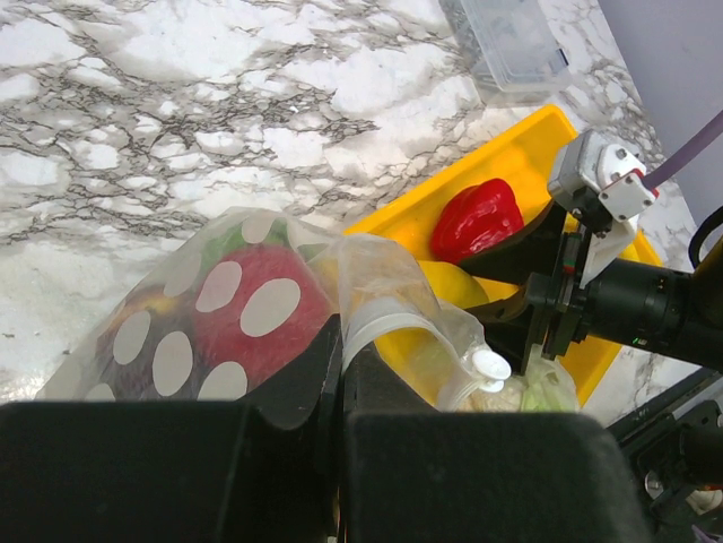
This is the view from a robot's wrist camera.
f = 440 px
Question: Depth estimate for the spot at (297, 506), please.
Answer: approximately 5.9 centimeters

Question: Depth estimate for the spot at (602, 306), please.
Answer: approximately 27.6 centimeters

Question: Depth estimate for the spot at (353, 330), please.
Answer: approximately 12.5 centimeters

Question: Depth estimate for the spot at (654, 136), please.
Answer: approximately 72.9 centimeters

